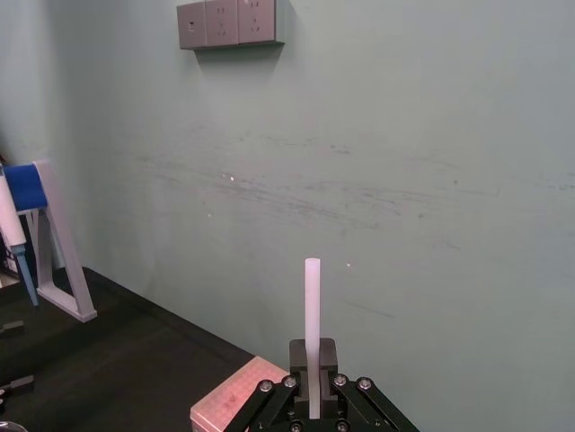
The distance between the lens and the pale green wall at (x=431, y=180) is 23.9 inches.
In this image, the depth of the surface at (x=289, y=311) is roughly 34.2 inches.
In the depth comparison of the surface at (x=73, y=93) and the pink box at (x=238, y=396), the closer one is the pink box at (x=238, y=396).
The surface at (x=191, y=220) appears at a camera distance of 38.7 inches.
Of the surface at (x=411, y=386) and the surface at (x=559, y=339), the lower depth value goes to the surface at (x=559, y=339).
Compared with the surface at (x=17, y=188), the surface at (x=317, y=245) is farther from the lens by 8.9 inches.
